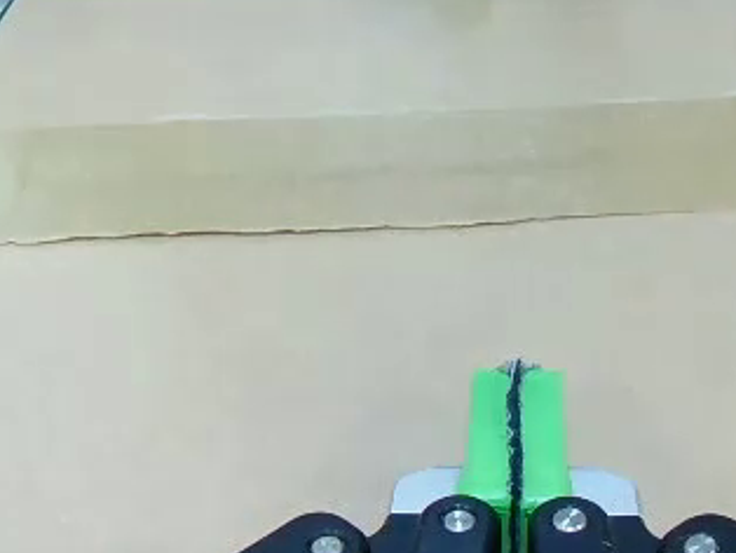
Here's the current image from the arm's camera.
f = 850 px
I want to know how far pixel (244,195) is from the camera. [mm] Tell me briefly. Pixel (244,195) lies at roughly 218 millimeters from the camera.
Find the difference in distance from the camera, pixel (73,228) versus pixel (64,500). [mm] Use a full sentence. Pixel (73,228) is more remote from the camera than pixel (64,500) by 55 millimeters.
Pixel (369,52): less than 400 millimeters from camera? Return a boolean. True
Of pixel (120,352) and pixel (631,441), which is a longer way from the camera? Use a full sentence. Between pixel (120,352) and pixel (631,441), the greater distance from the camera belongs to pixel (120,352).
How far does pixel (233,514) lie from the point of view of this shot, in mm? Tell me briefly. Pixel (233,514) has a depth from the camera of 150 millimeters.
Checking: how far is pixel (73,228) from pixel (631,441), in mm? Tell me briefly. The estimated distance from pixel (631,441) to pixel (73,228) is 143 millimeters.
